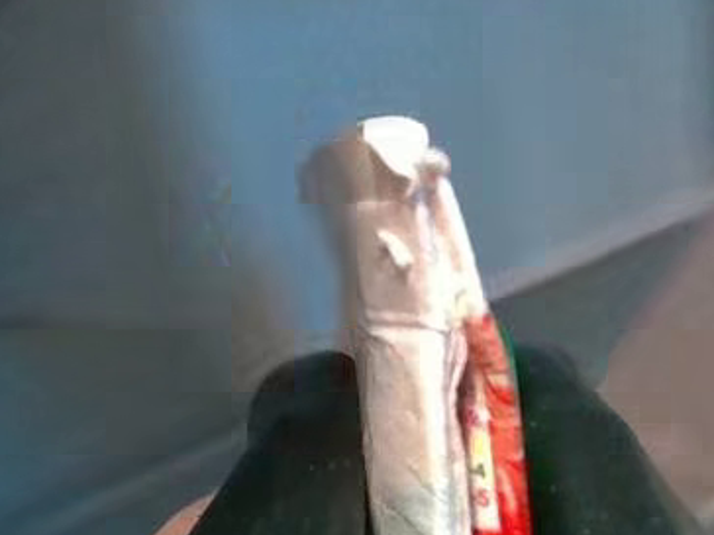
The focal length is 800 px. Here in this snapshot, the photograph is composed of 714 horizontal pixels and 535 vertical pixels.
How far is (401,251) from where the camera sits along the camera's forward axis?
6.8 cm

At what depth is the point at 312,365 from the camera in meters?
0.083

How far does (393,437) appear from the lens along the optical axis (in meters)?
0.064

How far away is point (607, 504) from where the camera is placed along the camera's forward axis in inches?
2.36

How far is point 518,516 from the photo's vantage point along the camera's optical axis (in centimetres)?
6.3

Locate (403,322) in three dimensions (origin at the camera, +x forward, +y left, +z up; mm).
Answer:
(66, -4, -5)

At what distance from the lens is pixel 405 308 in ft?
0.218

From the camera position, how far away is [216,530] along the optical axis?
0.062 m

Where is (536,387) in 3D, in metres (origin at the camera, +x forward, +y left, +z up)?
(0.075, -0.017, -0.011)

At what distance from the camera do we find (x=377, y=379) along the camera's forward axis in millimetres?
67

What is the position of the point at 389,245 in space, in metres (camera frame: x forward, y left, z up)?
(0.069, -0.003, 0.002)

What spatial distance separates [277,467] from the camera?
0.066 meters

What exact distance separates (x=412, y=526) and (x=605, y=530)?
0.047 ft
